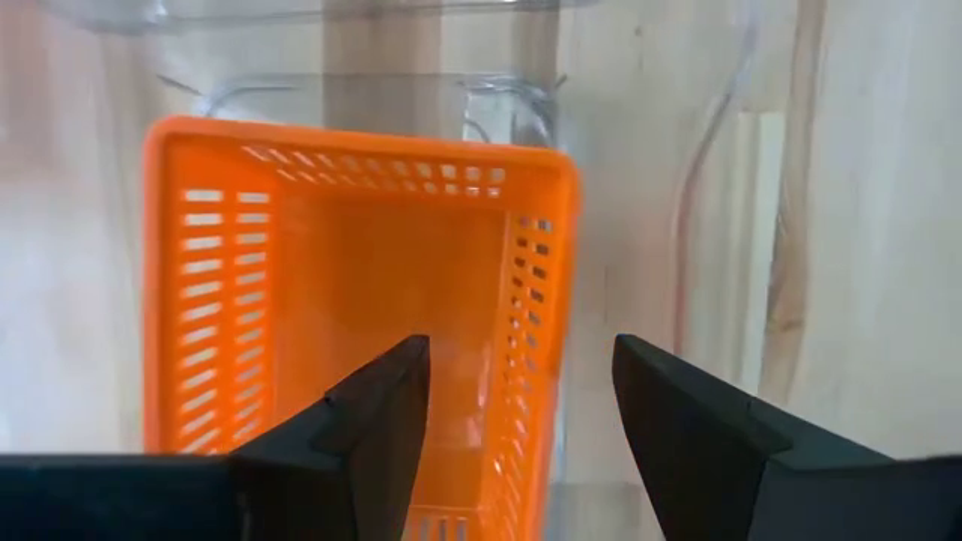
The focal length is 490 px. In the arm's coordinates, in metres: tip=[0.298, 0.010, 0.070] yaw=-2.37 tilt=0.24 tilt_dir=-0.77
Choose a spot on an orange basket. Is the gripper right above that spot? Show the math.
Orange basket: at (341, 241)
Spot straight below the gripper: (517, 314)
Gap right in the image ~ -0.068 m
Gap up in the image ~ 0.024 m
Image right, in the arm's axes = (cos(yaw), sin(yaw)) = (cos(-2.37), sin(-2.37)) = (-0.717, -0.697)
Image up, in the arm's axes = (-sin(yaw), cos(yaw)) = (0.697, -0.717)
Move = gap right * image right + gap up * image up = -0.068 * (-0.717, -0.697) + 0.024 * (0.697, -0.717) = (0.065, 0.030) m
New position = tip + move = (0.298, 0.010) + (0.065, 0.030) = (0.363, 0.040) m
Distance to move = sqrt(0.065**2 + 0.030**2) = 0.072 m
Lined up (within 0.02 m)? 0.072 >= 0.02, so no
